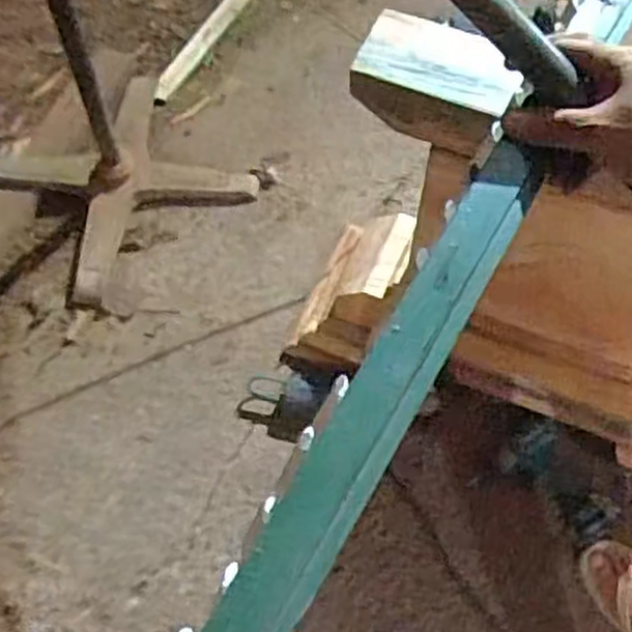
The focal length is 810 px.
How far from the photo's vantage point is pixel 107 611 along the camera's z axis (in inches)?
47.67

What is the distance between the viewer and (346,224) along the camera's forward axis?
4.883 feet

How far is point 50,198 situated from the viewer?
1.52 m

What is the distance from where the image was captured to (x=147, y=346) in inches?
55.05

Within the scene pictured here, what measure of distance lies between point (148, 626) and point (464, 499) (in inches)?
19.95

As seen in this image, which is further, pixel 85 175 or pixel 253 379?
pixel 85 175

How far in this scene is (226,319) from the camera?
56.50 inches

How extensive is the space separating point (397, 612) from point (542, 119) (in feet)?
3.01

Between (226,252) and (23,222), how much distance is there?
0.38m

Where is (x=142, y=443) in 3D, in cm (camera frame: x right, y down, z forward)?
(-28.0, 20.5, 133.1)

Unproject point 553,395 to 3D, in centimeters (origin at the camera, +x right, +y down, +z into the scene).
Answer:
(37.6, 12.4, 128.6)

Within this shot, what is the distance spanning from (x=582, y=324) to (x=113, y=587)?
30.64 inches

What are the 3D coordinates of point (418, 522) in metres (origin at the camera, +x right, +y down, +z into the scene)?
(0.158, 0.318, 1.272)

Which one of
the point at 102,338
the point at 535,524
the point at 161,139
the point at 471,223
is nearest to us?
the point at 471,223

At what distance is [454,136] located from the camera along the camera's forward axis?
0.93m

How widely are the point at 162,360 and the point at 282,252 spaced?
0.29 metres

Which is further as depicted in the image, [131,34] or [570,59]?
[131,34]

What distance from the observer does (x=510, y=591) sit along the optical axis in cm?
124.2

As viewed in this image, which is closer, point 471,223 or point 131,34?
point 471,223

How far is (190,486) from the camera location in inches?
51.59

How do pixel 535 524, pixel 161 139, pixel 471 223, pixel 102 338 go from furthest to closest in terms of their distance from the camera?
pixel 161 139, pixel 102 338, pixel 535 524, pixel 471 223

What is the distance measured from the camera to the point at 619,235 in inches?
37.78

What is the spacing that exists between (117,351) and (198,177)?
377mm
